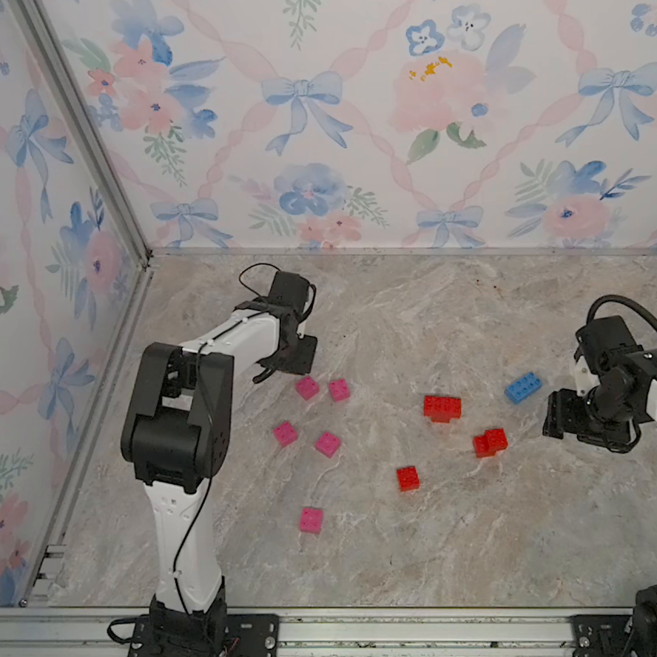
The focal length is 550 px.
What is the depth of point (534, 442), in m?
0.952
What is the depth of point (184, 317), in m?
1.120
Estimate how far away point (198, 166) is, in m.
1.096
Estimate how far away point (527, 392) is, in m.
0.992
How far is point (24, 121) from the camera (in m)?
0.859
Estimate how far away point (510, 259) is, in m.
1.227
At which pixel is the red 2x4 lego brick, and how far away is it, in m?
(437, 408), 0.951 m
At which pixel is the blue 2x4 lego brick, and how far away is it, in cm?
(523, 388), 99.3 cm
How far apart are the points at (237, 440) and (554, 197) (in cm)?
79.4
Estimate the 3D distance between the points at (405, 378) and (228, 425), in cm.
48.4
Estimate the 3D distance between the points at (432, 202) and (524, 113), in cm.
25.7
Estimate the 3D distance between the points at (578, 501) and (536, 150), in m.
0.642
